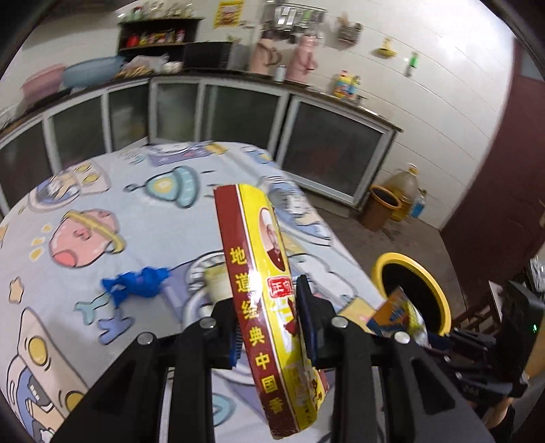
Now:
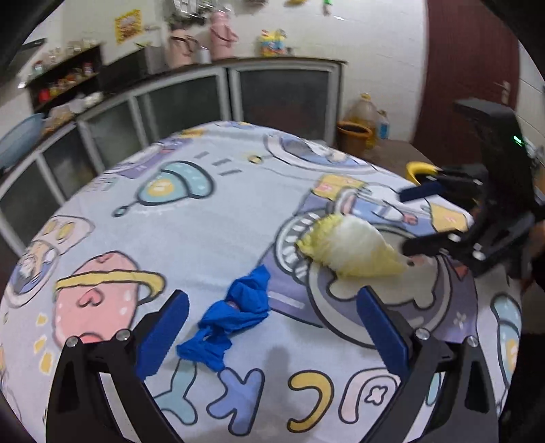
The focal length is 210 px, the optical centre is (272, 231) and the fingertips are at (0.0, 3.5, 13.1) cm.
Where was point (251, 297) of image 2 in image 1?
[146, 279]
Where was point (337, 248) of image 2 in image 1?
[218, 285]
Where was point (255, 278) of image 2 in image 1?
[158, 272]
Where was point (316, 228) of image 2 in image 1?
[223, 266]
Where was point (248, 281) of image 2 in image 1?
[153, 271]
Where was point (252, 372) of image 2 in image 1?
[128, 318]
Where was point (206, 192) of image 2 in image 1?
[186, 204]
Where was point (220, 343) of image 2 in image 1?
[123, 293]
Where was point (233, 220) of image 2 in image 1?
[184, 233]
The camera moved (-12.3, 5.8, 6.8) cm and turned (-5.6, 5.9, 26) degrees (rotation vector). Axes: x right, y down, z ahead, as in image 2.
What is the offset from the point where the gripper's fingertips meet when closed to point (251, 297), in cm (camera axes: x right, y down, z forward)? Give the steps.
In image 1: (146, 279)
Lens distortion: too large to triangulate
Depth: about 14.5 cm
Right of the camera: about -1.5 cm
Down from the camera: about 4.7 cm
From the fingertips = (right, down, depth) - fingertips = (-1.5, 4.7, 14.5) - (0.0, 3.5, 13.1) = (-1.5, 1.2, 1.4) cm
Between the fingers? maybe
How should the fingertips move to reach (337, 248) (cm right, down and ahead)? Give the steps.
In image 1: (218, 285)
Lens distortion: small
Without the rotation = (218, 285) rotated by (5.6, -5.9, -26) degrees = (222, 288)
Disparity in x = 222 - 337 = -115 px
Pixels from centre = 222 - 272 = -50 px
Depth = (focal length * move right - pixels from centre * move ahead) / disparity = (210 * (-12.3) - (-50) * 6.8) / (-115) = (-2583 - (-340)) / (-115) = -2243 / (-115) = 19.5 cm
Right of the camera: about 6.2 cm
Down from the camera: about 1.6 cm
From the fingertips = (right, down, depth) - fingertips = (6.2, 1.6, 19.5) - (0.0, 3.5, 13.1) = (6.2, -1.9, 6.4) cm
Between the fingers? no
